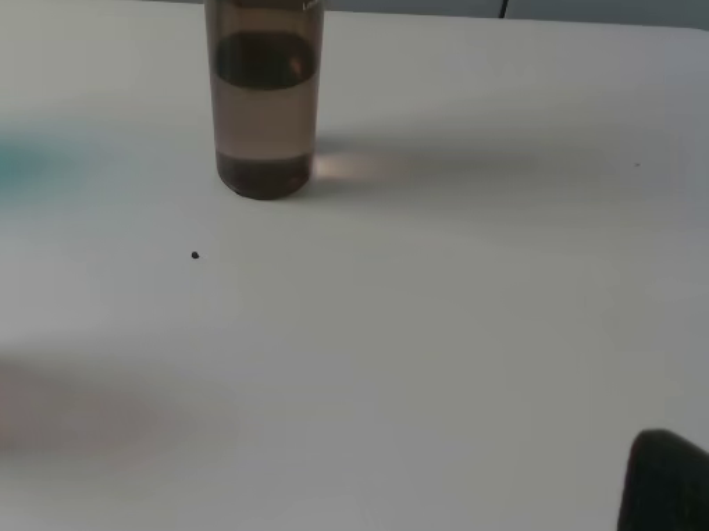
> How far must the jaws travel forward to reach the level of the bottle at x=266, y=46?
About 0.342 metres.
